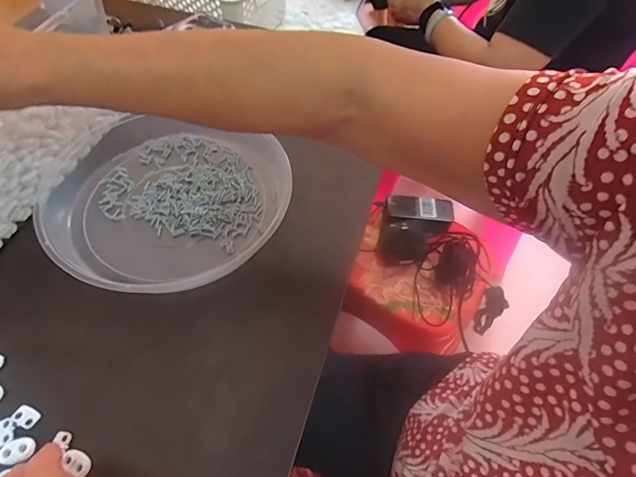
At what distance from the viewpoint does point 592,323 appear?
0.186 m

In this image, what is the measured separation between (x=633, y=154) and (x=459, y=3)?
104.0cm

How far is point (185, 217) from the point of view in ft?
1.292

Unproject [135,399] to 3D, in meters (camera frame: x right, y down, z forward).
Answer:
(-0.141, 0.124, 0.300)

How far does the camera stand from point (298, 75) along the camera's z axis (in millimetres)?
247

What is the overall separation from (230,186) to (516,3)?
0.742 metres

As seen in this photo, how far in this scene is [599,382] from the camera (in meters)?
0.185

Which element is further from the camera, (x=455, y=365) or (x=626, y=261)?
(x=455, y=365)

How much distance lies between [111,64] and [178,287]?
0.173m

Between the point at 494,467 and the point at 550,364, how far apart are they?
0.283 ft

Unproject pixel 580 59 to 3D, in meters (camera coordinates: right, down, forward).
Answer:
(0.654, -0.444, 0.971)

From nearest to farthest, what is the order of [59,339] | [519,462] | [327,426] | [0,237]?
[519,462] → [59,339] → [0,237] → [327,426]

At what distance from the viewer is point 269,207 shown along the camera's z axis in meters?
0.411

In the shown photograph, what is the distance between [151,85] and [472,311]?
70.3 cm

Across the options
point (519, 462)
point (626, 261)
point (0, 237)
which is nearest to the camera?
point (626, 261)

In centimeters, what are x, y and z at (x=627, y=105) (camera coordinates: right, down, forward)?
(13.2, -5.7, 16.7)

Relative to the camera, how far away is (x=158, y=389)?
1.000 feet

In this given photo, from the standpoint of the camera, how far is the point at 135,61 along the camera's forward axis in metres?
0.235

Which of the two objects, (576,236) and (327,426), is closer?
(576,236)

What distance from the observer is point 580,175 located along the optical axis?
17.8cm

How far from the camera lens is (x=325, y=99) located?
25.1 centimetres

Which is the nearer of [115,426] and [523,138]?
[523,138]

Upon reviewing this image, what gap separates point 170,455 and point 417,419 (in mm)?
235
